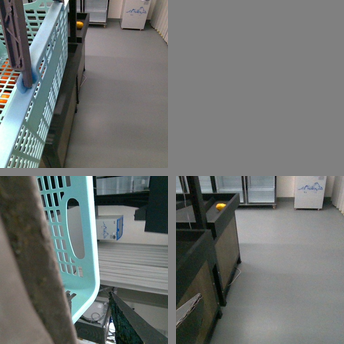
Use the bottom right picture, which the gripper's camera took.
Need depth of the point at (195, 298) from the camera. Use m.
0.094 meters.
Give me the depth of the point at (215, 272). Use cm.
113.0 centimeters.
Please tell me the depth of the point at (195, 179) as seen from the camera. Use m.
0.888 meters.
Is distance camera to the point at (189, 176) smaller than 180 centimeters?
Yes.
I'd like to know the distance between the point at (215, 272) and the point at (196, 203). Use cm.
42.8 centimeters.
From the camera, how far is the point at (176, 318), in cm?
7.7 centimeters.
